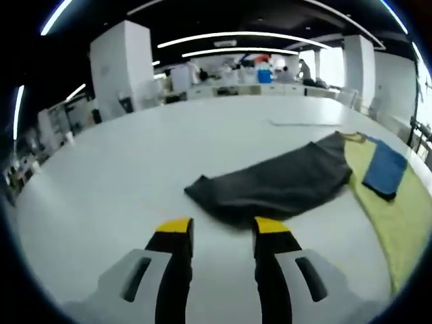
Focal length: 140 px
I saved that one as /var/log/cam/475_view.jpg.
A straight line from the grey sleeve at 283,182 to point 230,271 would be 0.135 m long.
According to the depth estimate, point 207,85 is 2.033 m from the camera.
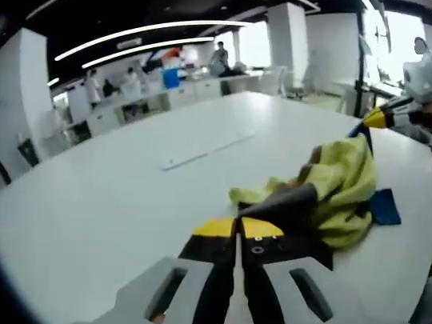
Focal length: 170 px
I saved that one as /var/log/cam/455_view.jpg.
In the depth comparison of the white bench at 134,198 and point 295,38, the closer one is the white bench at 134,198.
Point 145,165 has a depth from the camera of 0.458 m.
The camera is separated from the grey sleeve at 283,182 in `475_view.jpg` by 0.187 m.
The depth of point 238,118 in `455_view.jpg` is 0.674 m.
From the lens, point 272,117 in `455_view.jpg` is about 0.644 m away.
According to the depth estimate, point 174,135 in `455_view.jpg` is 0.610 m from the camera.
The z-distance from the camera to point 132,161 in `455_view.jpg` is 0.489 m.
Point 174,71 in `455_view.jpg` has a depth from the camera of 2.153 m.
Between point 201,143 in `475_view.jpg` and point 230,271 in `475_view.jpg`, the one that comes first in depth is point 230,271 in `475_view.jpg`.
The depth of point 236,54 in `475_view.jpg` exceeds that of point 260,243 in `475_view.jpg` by 4.822 m.
